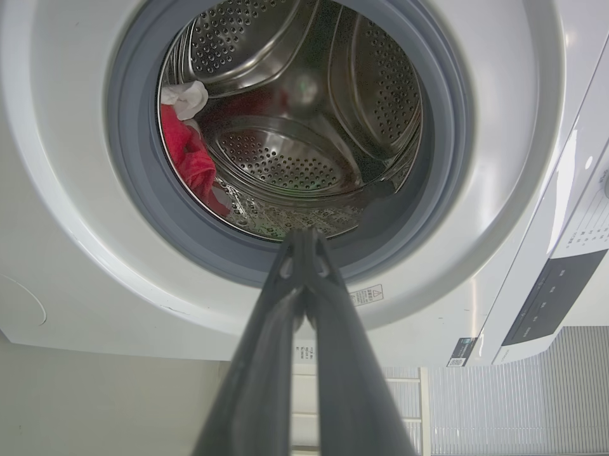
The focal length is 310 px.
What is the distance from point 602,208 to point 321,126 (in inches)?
19.36

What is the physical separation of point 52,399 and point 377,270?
2.247 ft

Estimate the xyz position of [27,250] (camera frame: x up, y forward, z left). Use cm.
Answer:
(-2.7, 36.5, 32.8)

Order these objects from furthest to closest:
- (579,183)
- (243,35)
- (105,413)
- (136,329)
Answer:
(105,413) → (243,35) → (136,329) → (579,183)

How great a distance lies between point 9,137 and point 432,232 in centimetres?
43.2

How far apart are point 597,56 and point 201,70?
620 mm

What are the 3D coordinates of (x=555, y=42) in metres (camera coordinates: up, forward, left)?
(0.142, 0.223, -0.192)

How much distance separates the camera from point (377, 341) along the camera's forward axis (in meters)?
0.414

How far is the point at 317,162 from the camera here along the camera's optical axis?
2.353 ft

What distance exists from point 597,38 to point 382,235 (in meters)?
0.252

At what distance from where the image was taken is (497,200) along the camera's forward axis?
0.311 m

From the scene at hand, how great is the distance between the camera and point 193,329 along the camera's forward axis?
42.3 cm

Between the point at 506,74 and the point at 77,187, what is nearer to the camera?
the point at 506,74

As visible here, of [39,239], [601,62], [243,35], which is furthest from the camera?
[243,35]

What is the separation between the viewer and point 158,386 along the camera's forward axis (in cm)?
99.8

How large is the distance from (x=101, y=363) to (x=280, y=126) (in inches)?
27.40

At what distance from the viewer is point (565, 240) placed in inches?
12.78

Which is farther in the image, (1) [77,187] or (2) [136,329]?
(2) [136,329]

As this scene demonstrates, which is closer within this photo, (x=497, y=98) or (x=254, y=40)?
(x=497, y=98)

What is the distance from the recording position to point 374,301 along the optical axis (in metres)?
0.403

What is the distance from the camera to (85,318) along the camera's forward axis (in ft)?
1.405

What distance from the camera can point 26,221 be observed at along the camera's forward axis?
0.340 meters

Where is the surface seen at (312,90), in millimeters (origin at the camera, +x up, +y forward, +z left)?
(280, 624, -16)
